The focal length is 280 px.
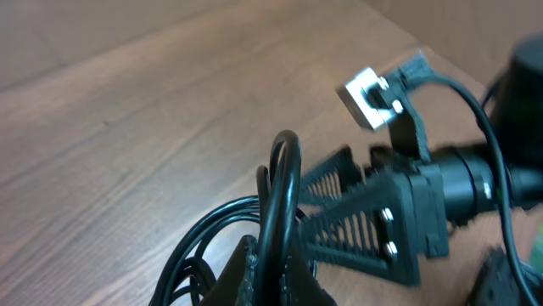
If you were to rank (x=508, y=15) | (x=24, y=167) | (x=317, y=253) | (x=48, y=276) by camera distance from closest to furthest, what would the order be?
(x=317, y=253) → (x=48, y=276) → (x=24, y=167) → (x=508, y=15)

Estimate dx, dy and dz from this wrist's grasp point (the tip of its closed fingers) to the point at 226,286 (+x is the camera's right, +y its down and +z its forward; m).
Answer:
(-0.009, -0.004, -0.034)

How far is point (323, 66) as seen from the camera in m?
0.622

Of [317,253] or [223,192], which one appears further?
[223,192]

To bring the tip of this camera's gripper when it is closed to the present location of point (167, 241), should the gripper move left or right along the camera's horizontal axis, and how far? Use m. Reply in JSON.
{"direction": "left", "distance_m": 0.144}

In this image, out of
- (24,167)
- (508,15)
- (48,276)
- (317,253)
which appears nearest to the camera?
(317,253)

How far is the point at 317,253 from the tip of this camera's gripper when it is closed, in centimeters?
8.3

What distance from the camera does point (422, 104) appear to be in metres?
0.616

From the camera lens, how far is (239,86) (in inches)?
21.52

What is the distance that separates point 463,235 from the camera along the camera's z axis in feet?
1.543

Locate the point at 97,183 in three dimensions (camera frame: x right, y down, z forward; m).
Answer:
(-0.258, 0.044, 0.403)

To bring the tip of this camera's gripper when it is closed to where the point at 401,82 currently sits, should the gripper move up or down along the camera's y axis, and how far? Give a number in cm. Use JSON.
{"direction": "up", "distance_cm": 8.2}

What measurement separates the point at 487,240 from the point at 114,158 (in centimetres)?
63.7

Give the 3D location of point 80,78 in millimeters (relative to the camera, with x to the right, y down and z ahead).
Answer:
(-343, -133, 488)

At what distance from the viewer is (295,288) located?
6.2cm

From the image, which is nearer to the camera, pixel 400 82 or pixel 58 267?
pixel 400 82

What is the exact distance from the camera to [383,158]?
8.05 inches

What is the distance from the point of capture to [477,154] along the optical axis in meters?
0.196

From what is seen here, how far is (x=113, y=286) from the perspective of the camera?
13.52 inches

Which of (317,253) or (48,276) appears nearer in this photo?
(317,253)

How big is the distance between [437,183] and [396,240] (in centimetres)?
4.3

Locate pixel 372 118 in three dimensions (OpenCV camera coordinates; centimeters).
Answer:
(7.1, -2.5, 19.4)

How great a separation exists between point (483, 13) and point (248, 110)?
0.587 m

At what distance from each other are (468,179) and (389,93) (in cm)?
8.1

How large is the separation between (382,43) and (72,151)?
71.2cm

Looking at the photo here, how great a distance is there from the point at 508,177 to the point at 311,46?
1.769ft

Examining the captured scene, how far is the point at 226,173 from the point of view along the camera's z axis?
17.62 inches
